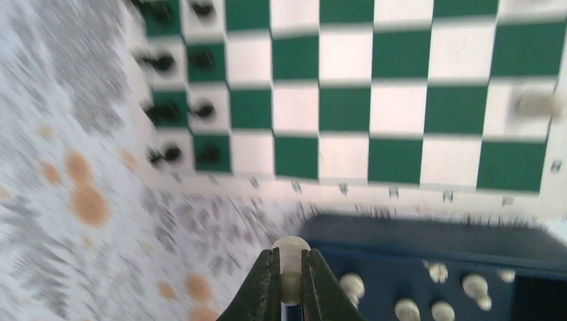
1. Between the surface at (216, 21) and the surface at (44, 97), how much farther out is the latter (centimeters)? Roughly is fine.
6 cm
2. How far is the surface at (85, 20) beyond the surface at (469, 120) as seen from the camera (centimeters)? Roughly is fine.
6 cm
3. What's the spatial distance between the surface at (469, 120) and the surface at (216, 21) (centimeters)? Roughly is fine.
20 cm
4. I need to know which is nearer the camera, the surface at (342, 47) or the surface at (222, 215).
the surface at (342, 47)
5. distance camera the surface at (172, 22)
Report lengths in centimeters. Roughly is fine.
23 cm
